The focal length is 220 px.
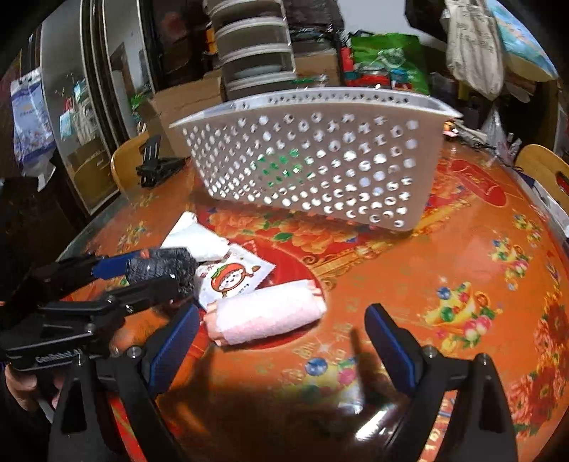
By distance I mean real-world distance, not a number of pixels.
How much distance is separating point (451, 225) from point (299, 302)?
0.653 ft

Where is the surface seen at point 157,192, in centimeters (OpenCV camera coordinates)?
(-25.4, -10.5, 38.4)

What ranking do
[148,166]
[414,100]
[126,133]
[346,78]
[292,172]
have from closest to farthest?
[292,172] → [414,100] → [148,166] → [126,133] → [346,78]

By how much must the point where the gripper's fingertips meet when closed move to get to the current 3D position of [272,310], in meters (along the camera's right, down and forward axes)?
(-0.007, 0.004, 0.002)

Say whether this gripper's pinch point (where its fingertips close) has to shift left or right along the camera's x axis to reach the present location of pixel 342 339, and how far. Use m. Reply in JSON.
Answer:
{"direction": "right", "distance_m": 0.040}

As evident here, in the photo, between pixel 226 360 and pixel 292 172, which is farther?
pixel 292 172

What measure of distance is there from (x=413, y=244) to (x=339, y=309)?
4.01 inches

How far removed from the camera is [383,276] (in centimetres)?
16.6

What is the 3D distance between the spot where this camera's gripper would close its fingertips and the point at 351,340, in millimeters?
55

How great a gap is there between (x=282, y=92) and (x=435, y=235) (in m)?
0.325

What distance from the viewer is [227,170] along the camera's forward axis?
0.226 metres

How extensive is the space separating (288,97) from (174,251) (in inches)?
12.62

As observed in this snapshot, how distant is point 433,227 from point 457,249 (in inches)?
1.51

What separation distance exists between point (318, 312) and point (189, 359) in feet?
0.340

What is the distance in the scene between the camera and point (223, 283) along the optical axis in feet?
0.576

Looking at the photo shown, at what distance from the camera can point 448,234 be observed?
0.184 metres

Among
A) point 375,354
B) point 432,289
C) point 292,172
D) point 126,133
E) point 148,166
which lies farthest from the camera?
point 126,133

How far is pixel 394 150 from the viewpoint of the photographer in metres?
0.131

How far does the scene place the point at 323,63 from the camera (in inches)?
28.76

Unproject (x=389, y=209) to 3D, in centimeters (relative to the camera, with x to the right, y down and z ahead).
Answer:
(9.4, -3.0, 17.2)

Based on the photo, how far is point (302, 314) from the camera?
130mm

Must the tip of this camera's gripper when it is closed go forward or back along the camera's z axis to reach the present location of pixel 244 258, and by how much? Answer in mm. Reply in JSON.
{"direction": "forward", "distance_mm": 64}

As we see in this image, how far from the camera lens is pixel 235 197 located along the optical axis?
26.2cm

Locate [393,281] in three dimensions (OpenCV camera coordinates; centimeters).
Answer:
(9.1, 3.1, 16.0)

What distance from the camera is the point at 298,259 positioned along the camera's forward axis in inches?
7.72

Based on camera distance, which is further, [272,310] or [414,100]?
[414,100]
